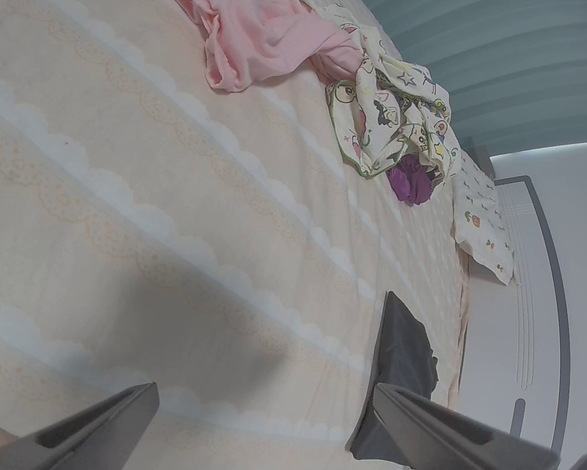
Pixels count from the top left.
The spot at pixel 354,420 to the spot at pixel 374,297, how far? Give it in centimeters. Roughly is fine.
14 cm
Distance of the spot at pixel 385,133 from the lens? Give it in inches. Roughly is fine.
It's roughly 12 in from the lens.
